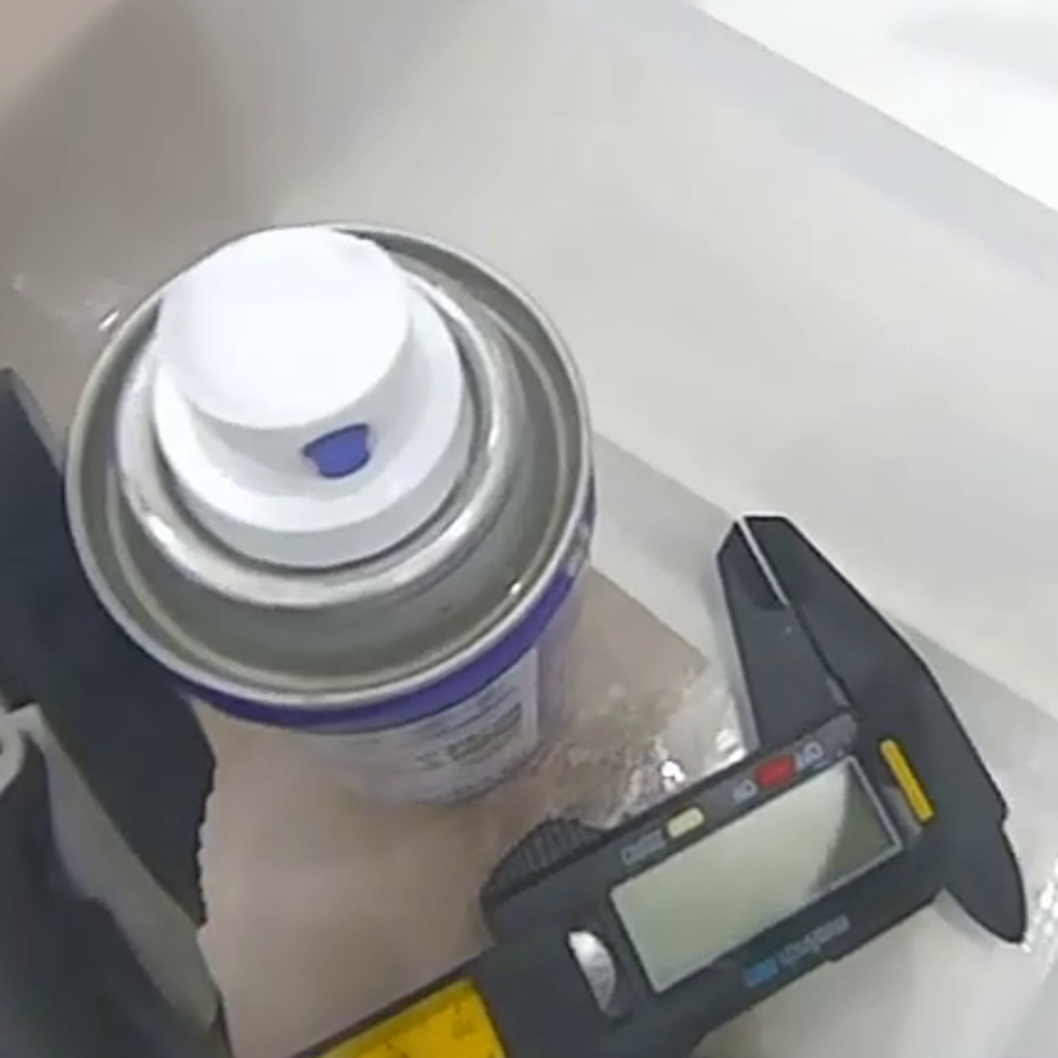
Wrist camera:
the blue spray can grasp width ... 48 millimeters.
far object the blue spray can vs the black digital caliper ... The black digital caliper.
